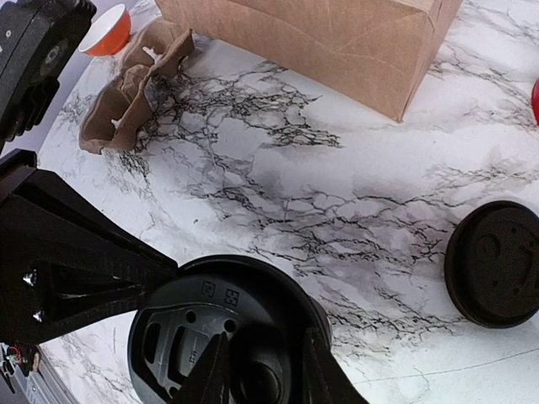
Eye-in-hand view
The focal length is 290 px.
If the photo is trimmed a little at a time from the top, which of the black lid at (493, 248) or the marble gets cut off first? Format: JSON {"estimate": "the marble"}
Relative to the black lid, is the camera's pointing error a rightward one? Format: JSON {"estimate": "no"}
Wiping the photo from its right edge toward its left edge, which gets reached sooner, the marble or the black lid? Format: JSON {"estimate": "the black lid"}
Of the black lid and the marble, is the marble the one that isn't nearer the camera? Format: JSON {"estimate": "yes"}
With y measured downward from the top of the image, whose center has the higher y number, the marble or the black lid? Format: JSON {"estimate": "the black lid"}
